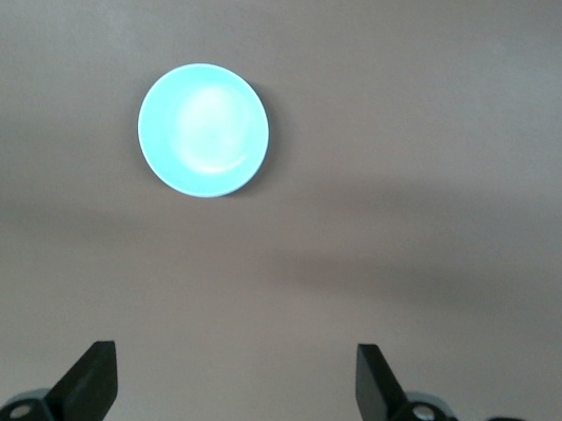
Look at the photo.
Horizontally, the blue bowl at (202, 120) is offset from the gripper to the left.
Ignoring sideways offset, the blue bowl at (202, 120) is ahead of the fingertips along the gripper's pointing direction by 26 cm.
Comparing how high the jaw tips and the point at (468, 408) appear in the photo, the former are higher.
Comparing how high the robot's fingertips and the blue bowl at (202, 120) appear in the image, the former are lower.
